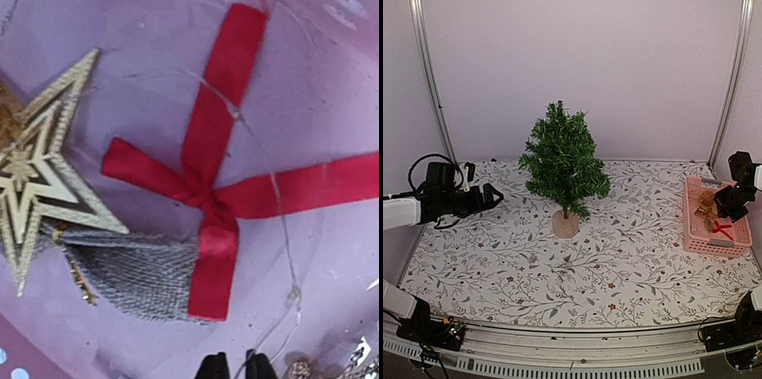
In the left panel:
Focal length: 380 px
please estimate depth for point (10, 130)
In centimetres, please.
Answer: 12.8 centimetres
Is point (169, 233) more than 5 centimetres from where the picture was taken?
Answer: yes
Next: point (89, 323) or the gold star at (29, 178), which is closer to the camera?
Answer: the gold star at (29, 178)
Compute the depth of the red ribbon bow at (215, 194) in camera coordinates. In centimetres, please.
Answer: 11.5 centimetres
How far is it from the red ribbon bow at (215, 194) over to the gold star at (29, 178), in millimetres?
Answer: 66 millimetres
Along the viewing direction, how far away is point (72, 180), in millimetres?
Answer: 119 millimetres
